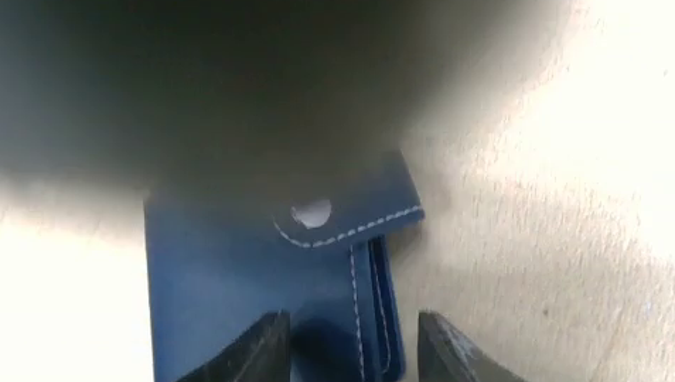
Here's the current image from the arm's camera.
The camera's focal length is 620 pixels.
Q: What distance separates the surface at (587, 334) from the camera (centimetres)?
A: Approximately 14.2 cm
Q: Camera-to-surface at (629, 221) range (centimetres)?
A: Approximately 14.1 cm
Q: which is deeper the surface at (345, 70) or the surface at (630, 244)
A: The surface at (345, 70)
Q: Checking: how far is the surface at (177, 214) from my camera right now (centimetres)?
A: Approximately 17.8 cm
